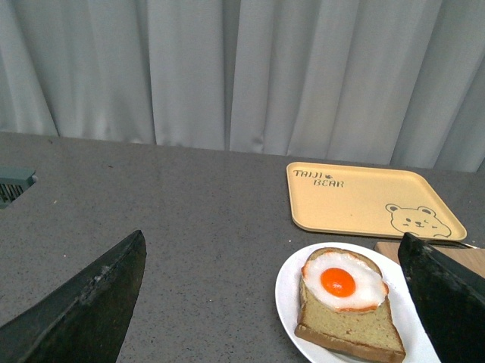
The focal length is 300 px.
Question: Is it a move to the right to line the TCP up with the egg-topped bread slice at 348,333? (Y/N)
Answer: Y

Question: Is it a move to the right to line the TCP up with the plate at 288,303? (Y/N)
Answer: Y

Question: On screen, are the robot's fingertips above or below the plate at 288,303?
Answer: above

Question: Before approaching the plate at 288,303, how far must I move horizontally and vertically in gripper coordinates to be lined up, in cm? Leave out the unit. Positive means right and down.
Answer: 4.6, 23.9

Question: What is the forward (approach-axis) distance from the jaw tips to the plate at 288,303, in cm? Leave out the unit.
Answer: 16.6

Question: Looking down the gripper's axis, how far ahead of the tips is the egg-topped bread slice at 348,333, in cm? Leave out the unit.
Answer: 12.0

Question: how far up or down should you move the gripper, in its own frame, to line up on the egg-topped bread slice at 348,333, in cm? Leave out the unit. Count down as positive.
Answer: 22.9

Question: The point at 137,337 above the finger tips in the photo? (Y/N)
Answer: N

